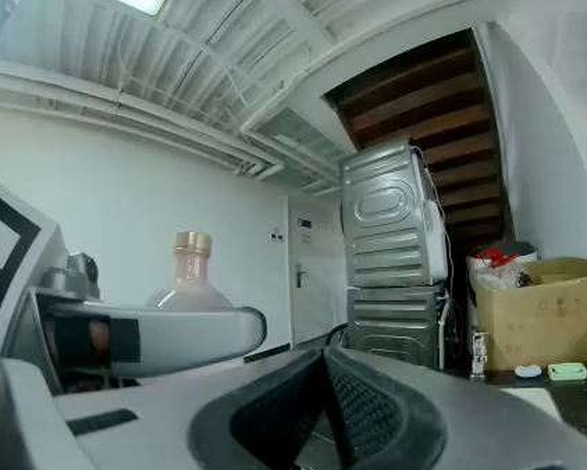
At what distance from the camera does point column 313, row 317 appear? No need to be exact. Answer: I'd say 2.9 m.
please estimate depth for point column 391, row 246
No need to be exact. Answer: Depth: 1.0 m.
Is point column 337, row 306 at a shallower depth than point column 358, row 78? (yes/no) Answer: no
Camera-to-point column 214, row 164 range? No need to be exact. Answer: 2.3 m.
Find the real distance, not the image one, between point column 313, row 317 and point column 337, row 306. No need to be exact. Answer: That's roughly 0.6 m.
